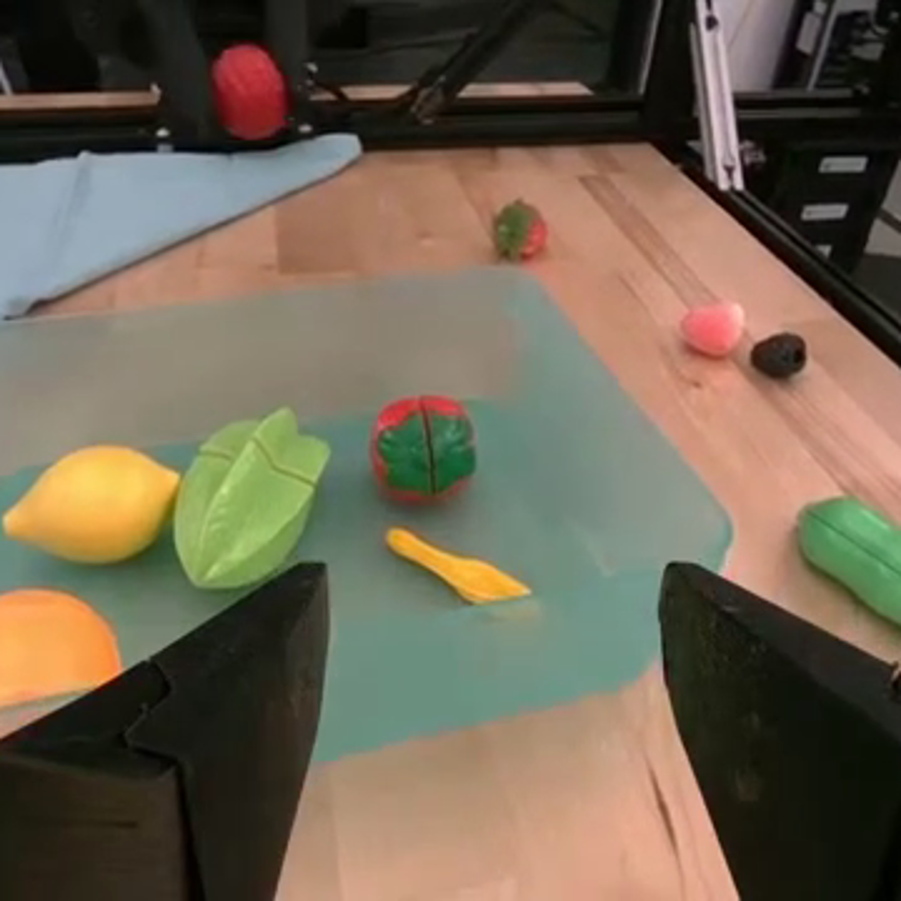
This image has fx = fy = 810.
Q1. To find the yellow lemon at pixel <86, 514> in a copy of this photo rotated 180 degrees, should you look on the right or left?
A1. right

Q2. Would rotating the camera to the left push the orange fruit at pixel <26, 649> further from the centre of view?
A2. no

Q3. Ignoring the half of the frame that the yellow lemon is missing from, which half remains to look at, right or left?
A3. left

